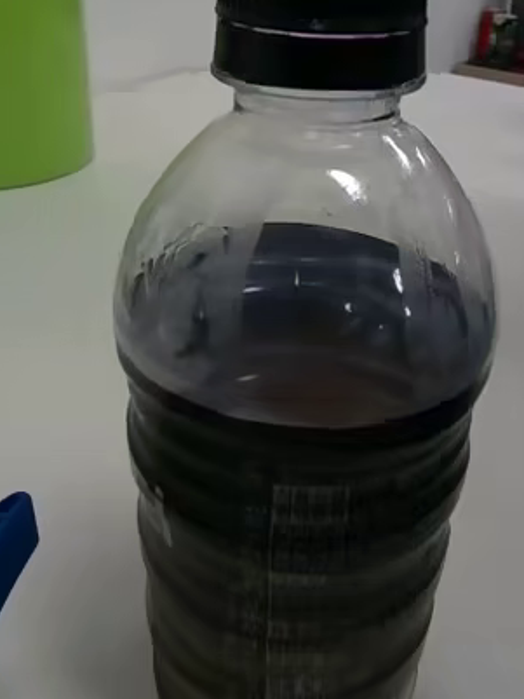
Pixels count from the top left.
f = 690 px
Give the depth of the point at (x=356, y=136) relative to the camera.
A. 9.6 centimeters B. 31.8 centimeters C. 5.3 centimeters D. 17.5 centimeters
A. 9.6 centimeters
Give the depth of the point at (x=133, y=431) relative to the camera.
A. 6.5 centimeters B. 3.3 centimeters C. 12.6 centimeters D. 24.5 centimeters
C. 12.6 centimeters
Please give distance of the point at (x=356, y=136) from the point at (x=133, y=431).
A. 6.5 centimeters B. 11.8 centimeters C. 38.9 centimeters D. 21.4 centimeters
A. 6.5 centimeters
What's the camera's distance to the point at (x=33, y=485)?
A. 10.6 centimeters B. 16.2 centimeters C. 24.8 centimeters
C. 24.8 centimeters
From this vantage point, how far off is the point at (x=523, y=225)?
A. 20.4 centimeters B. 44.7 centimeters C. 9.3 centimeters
B. 44.7 centimeters
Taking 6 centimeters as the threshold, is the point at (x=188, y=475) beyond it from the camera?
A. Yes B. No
A. Yes
